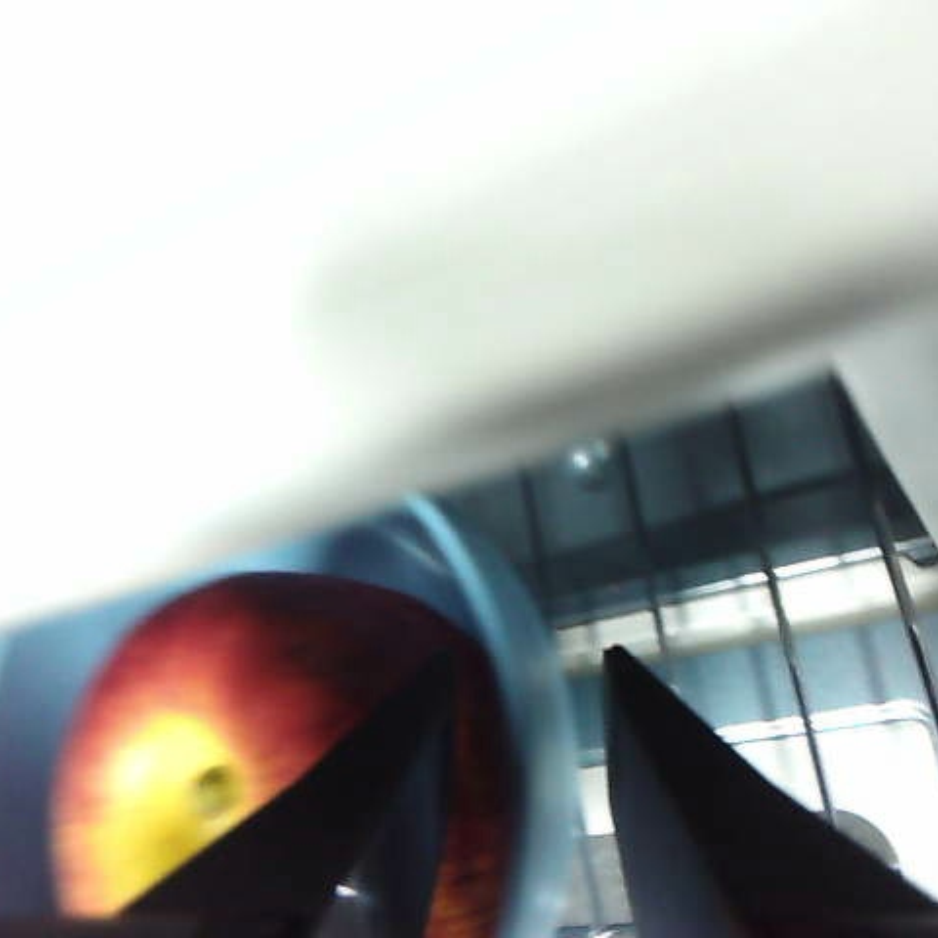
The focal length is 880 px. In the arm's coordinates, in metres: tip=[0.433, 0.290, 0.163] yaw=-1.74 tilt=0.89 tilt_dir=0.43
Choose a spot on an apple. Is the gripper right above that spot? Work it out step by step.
Apple: at (239, 682)
Going straight down, the gripper lands at: (532, 678)
Offset right in the picture ≈ -0.033 m
Offset up in the picture ≈ -0.001 m
Picture right, in the arm's axes = (cos(yaw), sin(yaw)) = (cos(-1.74), sin(-1.74)) = (-0.168, -0.986)
Picture up, in the arm's axes = (-sin(yaw), cos(yaw)) = (0.986, -0.168)
Move = offset right · picture right + offset up · picture up = -0.033 · (-0.168, -0.986) + (-0.001) · (0.986, -0.168) = (0.005, 0.033) m
New position = tip + move = (0.433, 0.290) + (0.005, 0.033) = (0.438, 0.323) m
Distance to move = √(0.005² + 0.033²) = 0.033 m
Lined up (within 0.02 m)? 0.033 ≥ 0.02, so no
